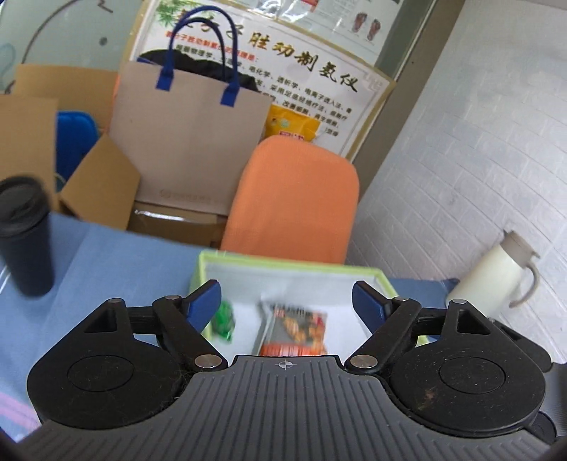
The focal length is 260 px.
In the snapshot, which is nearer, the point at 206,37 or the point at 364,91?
the point at 206,37

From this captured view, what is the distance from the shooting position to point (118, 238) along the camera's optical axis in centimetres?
33.9

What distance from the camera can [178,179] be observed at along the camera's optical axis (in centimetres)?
69.2

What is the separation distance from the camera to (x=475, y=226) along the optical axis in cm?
65.7

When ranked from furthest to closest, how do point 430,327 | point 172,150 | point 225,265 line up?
point 172,150, point 225,265, point 430,327

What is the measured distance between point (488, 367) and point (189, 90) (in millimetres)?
721

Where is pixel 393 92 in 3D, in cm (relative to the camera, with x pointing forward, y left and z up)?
(92.8, -42.8, 53.8)

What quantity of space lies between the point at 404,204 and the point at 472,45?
29.12 inches

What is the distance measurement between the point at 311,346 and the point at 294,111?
2.769 ft

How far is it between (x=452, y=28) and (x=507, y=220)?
34.36 inches

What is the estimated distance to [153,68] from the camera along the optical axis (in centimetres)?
51.3

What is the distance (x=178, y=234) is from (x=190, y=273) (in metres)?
0.426

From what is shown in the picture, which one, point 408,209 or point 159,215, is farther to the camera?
point 408,209

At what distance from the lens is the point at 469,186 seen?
0.697m

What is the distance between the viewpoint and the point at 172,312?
3.25 inches

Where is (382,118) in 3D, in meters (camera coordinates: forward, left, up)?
(0.997, -0.390, 0.437)

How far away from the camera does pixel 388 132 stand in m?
1.035

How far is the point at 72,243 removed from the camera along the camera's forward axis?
11.19 inches

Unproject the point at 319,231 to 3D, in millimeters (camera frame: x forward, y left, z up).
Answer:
(755, -88, -23)

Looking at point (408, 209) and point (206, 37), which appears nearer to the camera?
point (206, 37)

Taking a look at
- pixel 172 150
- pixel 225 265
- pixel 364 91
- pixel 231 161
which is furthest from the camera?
pixel 364 91

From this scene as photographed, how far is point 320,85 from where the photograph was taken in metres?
0.868

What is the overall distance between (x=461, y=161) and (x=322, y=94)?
0.553 metres
